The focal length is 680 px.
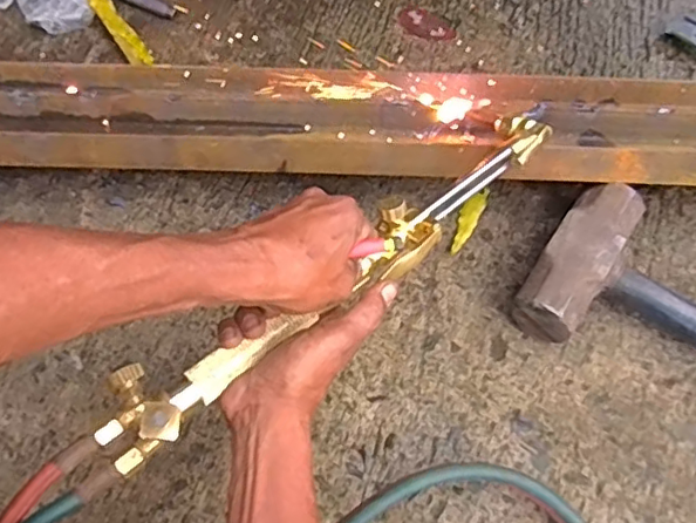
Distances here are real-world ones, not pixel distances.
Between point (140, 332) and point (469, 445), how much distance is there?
32.1cm

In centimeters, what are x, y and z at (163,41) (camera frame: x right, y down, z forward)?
(-21.6, -25.7, 79.4)

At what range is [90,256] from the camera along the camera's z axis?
318 millimetres

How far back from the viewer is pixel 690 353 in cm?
62.1

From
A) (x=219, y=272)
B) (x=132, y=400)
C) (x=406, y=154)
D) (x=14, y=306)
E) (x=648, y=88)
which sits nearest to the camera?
(x=14, y=306)

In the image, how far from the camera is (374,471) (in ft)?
1.906

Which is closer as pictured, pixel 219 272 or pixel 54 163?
pixel 219 272

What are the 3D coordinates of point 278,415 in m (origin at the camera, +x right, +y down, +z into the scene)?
(-0.045, 0.099, 0.435)

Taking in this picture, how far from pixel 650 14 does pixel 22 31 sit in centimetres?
74.6

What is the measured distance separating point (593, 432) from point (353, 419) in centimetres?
20.9

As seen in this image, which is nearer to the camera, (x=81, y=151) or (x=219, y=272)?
(x=219, y=272)

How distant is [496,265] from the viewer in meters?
0.665

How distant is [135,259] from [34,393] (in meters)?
0.362

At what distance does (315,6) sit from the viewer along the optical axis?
2.683 feet

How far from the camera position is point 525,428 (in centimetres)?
59.0

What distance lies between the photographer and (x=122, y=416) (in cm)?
44.2

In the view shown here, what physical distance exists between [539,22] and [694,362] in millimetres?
428

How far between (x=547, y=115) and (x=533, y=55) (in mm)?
149

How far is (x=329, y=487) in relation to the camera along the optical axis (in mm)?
579

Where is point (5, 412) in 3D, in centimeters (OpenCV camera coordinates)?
(-30.8, 13.5, 61.0)

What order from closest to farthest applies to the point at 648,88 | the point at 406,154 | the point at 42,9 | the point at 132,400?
the point at 132,400 < the point at 406,154 < the point at 648,88 < the point at 42,9

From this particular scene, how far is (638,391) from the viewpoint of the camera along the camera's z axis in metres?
0.604
